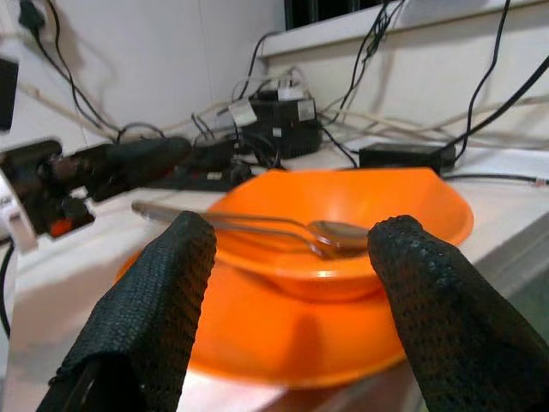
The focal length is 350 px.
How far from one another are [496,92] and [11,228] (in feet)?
1.70

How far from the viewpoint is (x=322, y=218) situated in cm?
32.0

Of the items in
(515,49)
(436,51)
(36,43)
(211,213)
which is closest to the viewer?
(211,213)

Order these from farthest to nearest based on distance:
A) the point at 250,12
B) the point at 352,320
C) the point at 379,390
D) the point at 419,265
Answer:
1. the point at 250,12
2. the point at 352,320
3. the point at 379,390
4. the point at 419,265

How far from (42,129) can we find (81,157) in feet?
1.75

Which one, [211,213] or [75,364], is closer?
[75,364]

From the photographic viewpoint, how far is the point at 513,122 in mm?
428

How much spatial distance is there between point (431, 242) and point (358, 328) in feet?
0.46

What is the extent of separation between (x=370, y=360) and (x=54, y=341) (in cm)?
21.5

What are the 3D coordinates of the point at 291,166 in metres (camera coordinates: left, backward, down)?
(-0.030, -0.609, -0.065)

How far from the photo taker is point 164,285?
67mm

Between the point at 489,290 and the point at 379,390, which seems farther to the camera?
the point at 379,390

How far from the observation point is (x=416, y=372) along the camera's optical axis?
7.5 centimetres

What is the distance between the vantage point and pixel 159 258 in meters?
0.07

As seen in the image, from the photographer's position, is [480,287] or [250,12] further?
[250,12]

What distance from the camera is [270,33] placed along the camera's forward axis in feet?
2.67

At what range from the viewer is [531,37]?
391 mm

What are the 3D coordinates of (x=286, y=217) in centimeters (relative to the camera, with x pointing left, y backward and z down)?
(-1.1, -31.8, 1.3)

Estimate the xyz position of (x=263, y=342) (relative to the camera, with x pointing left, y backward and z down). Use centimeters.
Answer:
(0.6, -20.2, 8.2)

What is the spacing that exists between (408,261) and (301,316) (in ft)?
0.50

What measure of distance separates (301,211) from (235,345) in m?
0.15

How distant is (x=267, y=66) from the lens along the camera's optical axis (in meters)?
0.84

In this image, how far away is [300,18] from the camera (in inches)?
28.95
